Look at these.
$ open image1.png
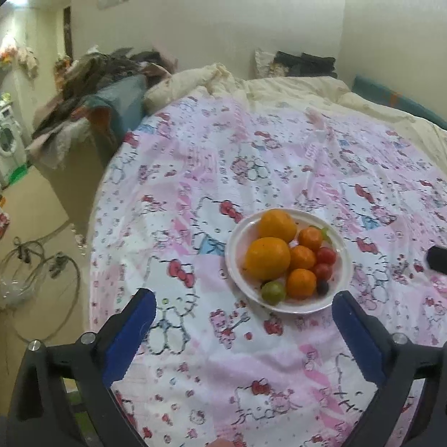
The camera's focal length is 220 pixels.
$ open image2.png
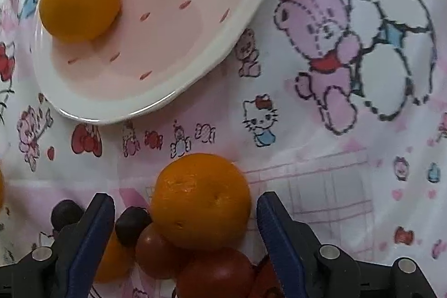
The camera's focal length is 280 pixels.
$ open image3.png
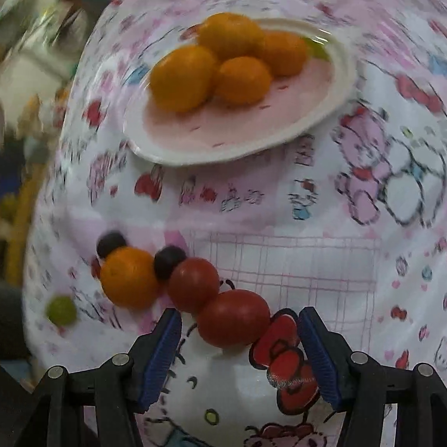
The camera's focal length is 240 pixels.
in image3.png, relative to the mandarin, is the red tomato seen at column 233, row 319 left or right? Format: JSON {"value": "right"}
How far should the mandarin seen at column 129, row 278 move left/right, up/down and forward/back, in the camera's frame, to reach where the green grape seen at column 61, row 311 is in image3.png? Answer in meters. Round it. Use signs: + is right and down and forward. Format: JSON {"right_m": -0.08, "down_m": 0.03, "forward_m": 0.02}
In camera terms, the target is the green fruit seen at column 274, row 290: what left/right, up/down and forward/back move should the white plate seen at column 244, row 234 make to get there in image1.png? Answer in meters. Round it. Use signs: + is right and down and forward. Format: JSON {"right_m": 0.04, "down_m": 0.07, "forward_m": -0.09}
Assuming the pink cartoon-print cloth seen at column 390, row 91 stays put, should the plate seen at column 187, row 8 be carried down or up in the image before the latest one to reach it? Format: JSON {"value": "down"}
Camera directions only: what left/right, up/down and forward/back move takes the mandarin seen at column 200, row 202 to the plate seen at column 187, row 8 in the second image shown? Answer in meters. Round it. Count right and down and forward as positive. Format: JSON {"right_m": 0.00, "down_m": -0.10, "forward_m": 0.05}
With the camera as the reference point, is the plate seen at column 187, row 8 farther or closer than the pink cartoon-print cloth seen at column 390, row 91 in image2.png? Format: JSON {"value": "farther"}
